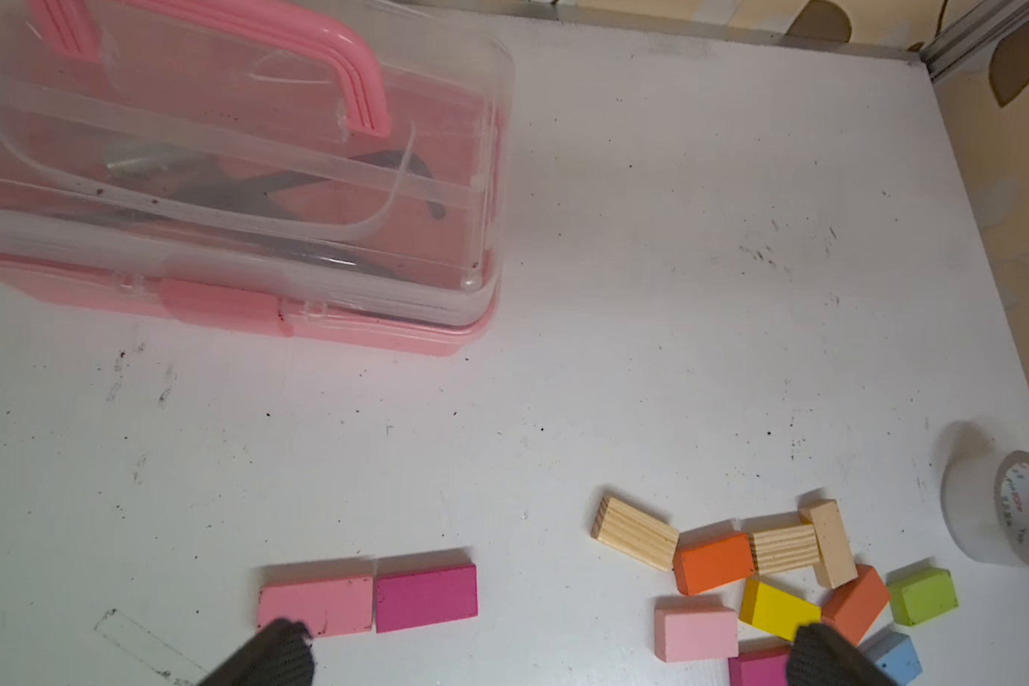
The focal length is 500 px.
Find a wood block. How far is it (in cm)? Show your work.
Location: (632, 531)
Opposite edges: (597, 515), (674, 551)
Size in pixels = sqrt((674 - 597)^2 + (551 - 515)^2) = 85 px
Actual size ≈ 6.2 cm
Distance from the camera = focal length * actual size / size in pixels = 500 * 6.2 / 85 = 36.5 cm
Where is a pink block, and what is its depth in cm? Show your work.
Location: (428, 596)
Opposite edges: (375, 604), (477, 590)
Size in pixels = sqrt((477 - 375)^2 + (604 - 590)^2) = 103 px
Actual size ≈ 5.9 cm
Distance from the camera = focal length * actual size / size in pixels = 500 * 5.9 / 103 = 28.6 cm
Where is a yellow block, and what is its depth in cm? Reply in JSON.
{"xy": [776, 612], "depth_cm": 37.0}
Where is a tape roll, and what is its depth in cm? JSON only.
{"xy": [1004, 509], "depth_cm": 42.4}
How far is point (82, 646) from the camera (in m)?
0.258
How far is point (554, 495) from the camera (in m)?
0.352
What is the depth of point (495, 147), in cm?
25.0
